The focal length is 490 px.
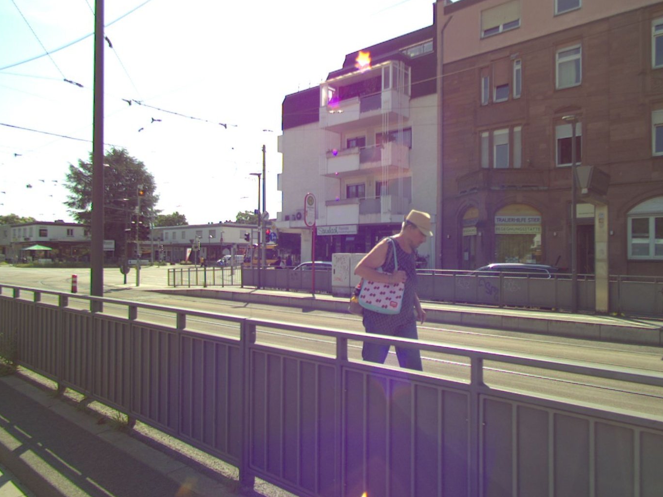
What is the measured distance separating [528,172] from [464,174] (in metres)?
3.42

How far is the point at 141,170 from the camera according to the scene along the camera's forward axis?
7854 cm

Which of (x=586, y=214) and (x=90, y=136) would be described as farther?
(x=586, y=214)

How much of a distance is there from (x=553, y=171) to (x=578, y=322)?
1363cm

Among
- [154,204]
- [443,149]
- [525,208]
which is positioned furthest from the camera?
[154,204]

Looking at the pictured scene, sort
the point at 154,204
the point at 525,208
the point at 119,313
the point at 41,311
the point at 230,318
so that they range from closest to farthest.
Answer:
the point at 41,311
the point at 230,318
the point at 119,313
the point at 525,208
the point at 154,204

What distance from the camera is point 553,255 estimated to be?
70.8ft

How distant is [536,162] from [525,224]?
284 centimetres

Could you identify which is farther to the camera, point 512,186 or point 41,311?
point 512,186

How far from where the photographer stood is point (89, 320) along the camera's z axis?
964cm

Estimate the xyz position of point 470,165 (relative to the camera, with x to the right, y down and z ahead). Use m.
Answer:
(7.00, -4.08, 24.35)

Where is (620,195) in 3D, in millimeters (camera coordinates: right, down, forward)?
(11850, -2107, 19855)

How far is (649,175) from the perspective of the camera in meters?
19.2

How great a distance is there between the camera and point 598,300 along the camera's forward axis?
11.5 meters

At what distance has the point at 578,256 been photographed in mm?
22958

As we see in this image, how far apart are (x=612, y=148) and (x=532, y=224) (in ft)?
14.3

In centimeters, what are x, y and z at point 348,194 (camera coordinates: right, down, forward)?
(104, -319, 2978)

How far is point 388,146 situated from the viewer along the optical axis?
83.8 ft

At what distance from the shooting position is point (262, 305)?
16206 mm

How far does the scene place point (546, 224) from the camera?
21771 millimetres

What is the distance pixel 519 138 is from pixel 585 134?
2.97 m

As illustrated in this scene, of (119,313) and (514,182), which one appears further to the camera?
(514,182)

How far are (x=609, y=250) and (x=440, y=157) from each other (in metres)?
14.8
